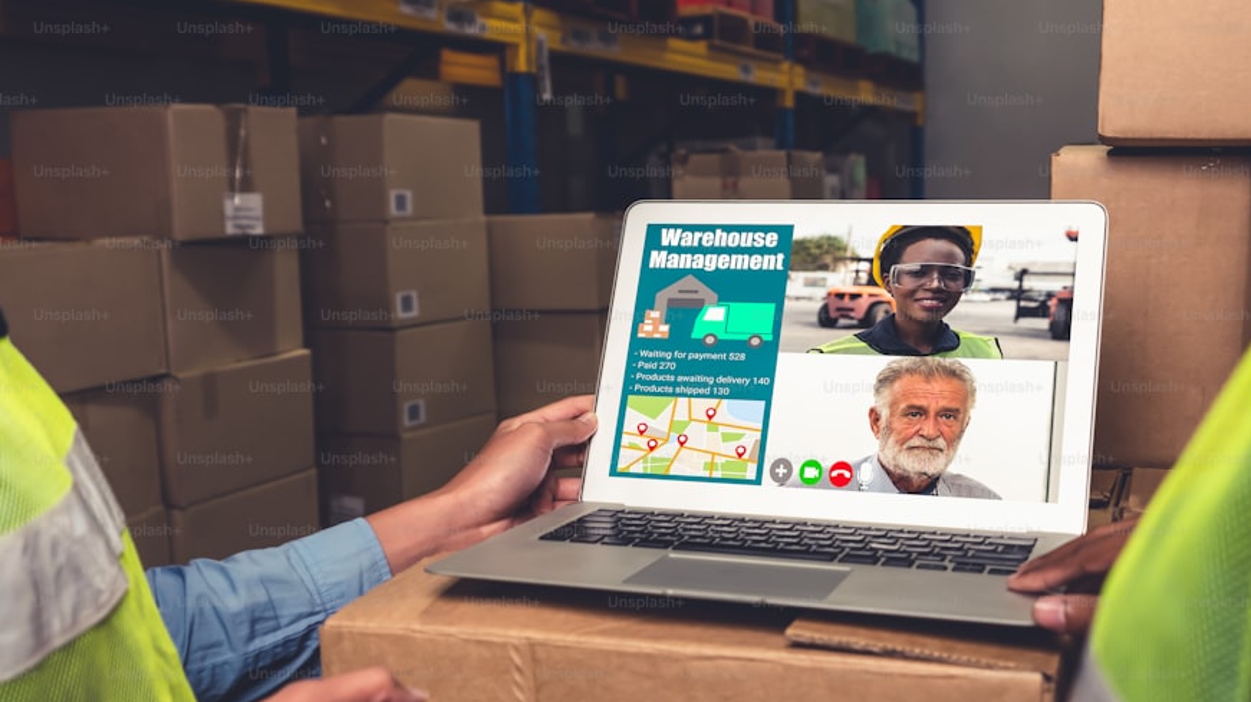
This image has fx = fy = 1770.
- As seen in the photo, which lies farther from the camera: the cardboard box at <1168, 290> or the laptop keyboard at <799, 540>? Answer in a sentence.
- For the cardboard box at <1168, 290> versus the laptop keyboard at <799, 540>, the deeper object is the cardboard box.
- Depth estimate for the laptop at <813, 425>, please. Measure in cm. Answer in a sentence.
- In camera coordinates, the laptop at <813, 425> has a depth of 108 centimetres.
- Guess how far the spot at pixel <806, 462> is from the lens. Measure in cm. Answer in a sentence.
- The z-distance from the camera to the spot at pixel <806, 462> is 107 centimetres.
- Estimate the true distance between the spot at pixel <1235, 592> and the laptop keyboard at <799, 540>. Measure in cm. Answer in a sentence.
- In the real scene, the spot at pixel <1235, 592> and the laptop keyboard at <799, 540> are separated by 43 centimetres, point to point.
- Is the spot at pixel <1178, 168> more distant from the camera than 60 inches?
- no
